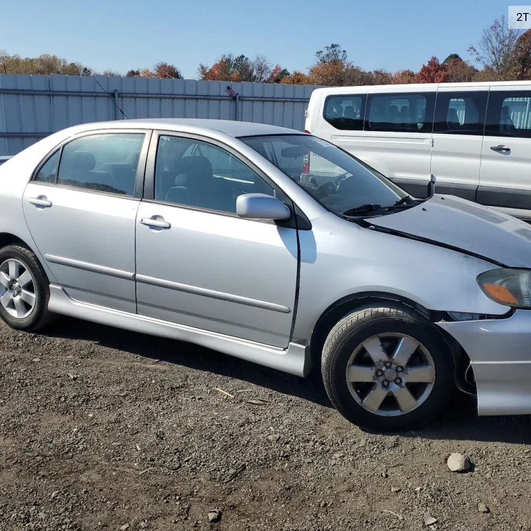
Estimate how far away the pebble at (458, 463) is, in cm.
316.8
